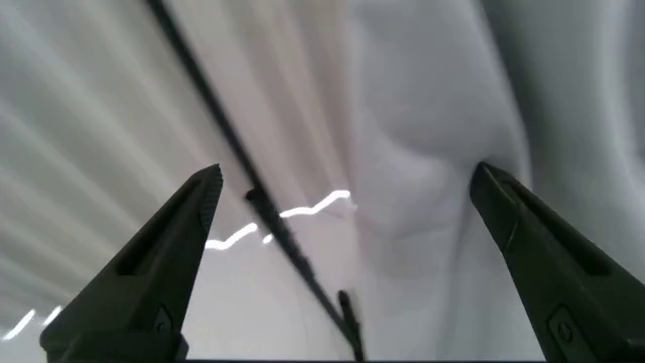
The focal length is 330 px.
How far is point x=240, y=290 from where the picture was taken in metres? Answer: About 1.26 m
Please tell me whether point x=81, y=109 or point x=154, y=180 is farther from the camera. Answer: Point x=154, y=180
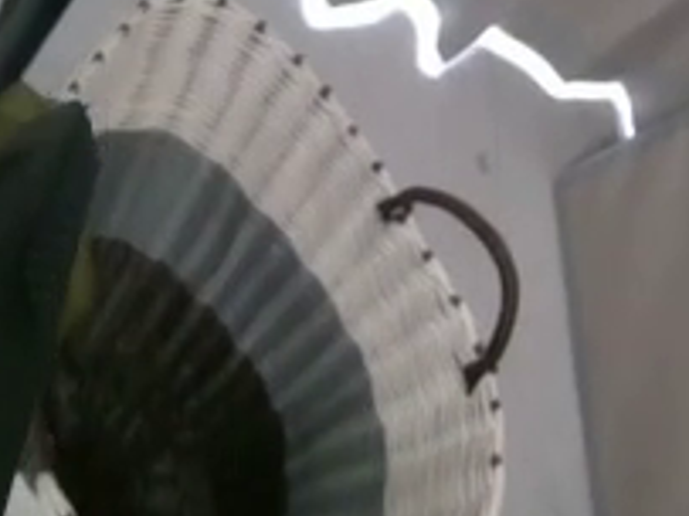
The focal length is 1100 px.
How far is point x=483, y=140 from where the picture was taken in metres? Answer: About 1.61 m
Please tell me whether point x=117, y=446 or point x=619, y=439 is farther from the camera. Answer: Point x=619, y=439
